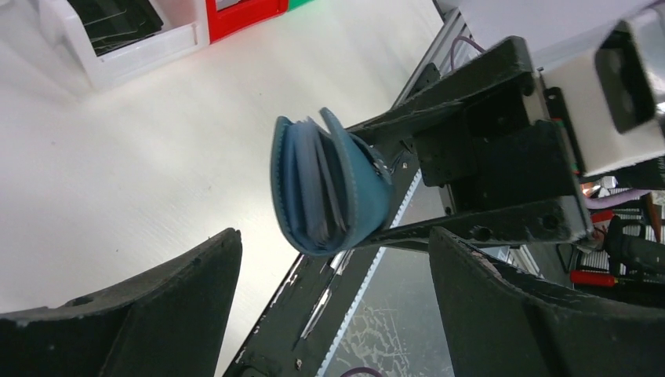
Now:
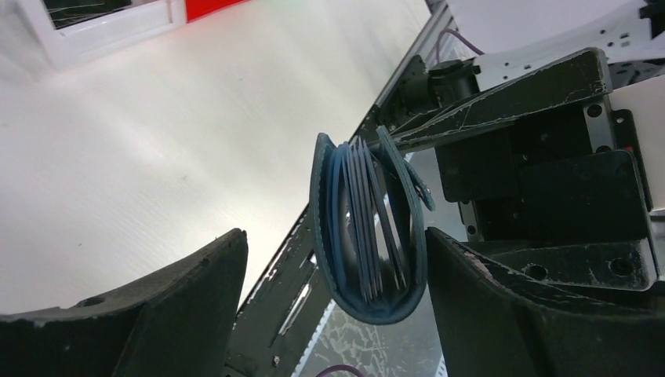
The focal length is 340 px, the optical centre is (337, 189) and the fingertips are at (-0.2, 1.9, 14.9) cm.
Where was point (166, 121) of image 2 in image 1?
[192, 135]
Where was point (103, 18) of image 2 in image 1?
[137, 44]
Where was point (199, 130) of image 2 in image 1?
[222, 143]
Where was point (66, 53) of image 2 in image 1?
[105, 76]
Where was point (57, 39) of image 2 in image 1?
[98, 65]
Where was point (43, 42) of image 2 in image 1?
[86, 68]
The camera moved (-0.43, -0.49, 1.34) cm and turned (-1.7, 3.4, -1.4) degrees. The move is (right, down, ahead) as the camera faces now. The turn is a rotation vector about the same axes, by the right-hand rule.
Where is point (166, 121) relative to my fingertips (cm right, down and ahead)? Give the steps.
Match in image 1: (192, 135)
Lens distortion: small
Without the rotation = (192, 135) rotated by (1.7, -3.4, 1.4) degrees = (168, 119)
Shift in x = 168 - 166 = 2 px, too small to triangulate
Depth ≈ 33.8 cm
Right of the camera ≈ -17.2 cm
Down from the camera ≈ -6.8 cm
From the fingertips = (right, down, depth) - fingertips = (-17.2, -6.8, 33.8) - (-0.2, 1.9, 14.9) = (-17.0, -8.7, 18.9) cm
Between the fingers? no
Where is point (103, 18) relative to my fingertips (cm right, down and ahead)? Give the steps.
Match in image 1: (137, 44)
Lens distortion: small
Without the rotation = (137, 44) rotated by (1.7, -3.4, 1.4) degrees = (110, 21)
Shift in x = 110 - 103 = 7 px, too small to triangulate
Depth ≈ 26.7 cm
Right of the camera ≈ -18.6 cm
Down from the camera ≈ -13.6 cm
From the fingertips = (right, down, depth) - fingertips = (-18.6, -13.6, 26.7) - (-0.2, 1.9, 14.9) = (-18.4, -15.5, 11.8) cm
Between the fingers? no
